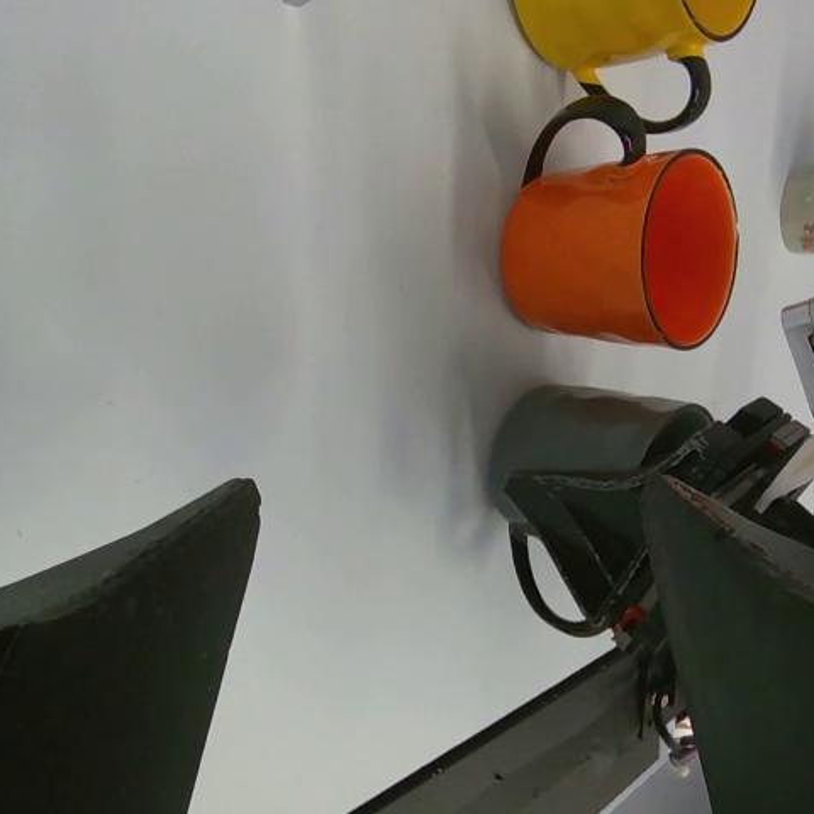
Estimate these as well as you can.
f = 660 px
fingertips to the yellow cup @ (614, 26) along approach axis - 237mm
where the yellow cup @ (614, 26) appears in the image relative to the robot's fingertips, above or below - above
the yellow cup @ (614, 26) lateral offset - right by 73mm
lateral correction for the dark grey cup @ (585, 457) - right
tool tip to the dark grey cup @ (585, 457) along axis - 96mm
